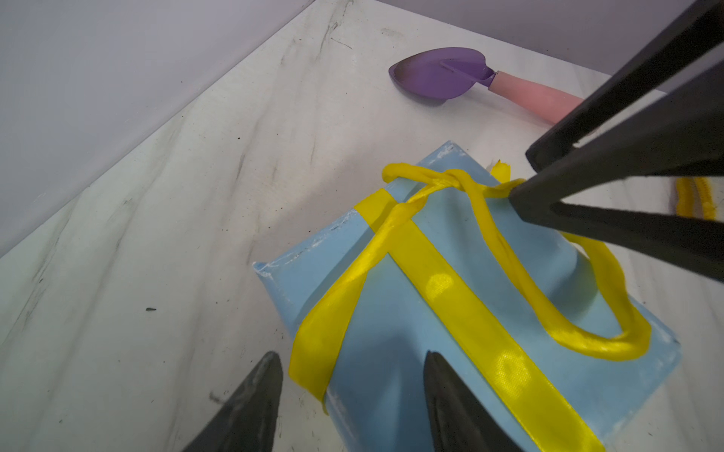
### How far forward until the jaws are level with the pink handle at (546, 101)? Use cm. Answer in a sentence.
The pink handle at (546, 101) lies ahead of the gripper tips, along the gripper axis, by 19.5 cm.

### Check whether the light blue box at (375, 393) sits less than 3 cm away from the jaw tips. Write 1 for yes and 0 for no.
1

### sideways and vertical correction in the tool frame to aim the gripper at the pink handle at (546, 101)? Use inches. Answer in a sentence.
The in-plane displacement from the gripper axis to the pink handle at (546, 101) amounts to 7.0 in to the right and 3.0 in up.

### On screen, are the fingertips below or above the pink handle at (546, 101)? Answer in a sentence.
The fingertips appear below the pink handle at (546, 101) in the image.

